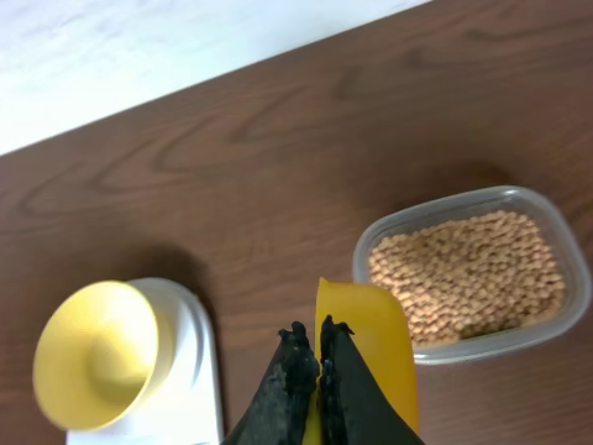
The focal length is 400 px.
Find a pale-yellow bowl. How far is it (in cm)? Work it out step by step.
Location: (104, 354)
Edge pixels: (58, 309), (135, 405)
Size in pixels = sqrt((135 - 58)^2 + (405 - 309)^2) = 123 px
Real size ≈ 11.0 cm
Distance from the camera = focal length * real size / size in pixels = 400 * 11.0 / 123 = 35.8 cm
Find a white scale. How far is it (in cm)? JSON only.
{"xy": [176, 419], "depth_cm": 35.6}
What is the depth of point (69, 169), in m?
0.535
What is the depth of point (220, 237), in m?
0.441
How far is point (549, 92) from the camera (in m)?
0.417
